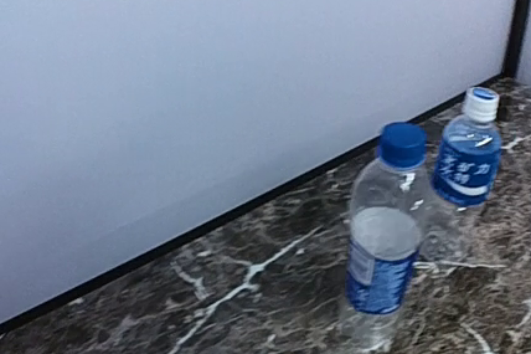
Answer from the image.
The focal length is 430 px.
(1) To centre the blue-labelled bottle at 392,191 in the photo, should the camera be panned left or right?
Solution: Right
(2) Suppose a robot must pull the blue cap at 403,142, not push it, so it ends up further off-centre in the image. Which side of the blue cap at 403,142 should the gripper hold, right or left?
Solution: Right
